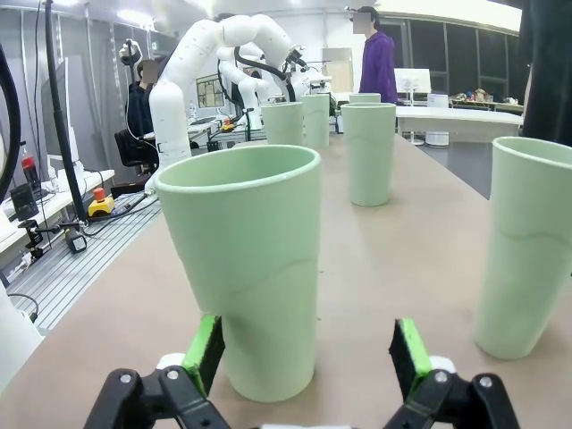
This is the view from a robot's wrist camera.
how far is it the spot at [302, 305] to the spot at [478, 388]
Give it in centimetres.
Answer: Approx. 11.2 cm
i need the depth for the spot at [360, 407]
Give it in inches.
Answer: Approx. 7.6 in
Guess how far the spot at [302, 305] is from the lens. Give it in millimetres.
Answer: Approx. 176 mm
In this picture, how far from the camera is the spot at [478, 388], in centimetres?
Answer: Approx. 7.5 cm
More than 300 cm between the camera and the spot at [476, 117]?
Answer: No
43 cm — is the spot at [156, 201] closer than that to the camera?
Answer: No
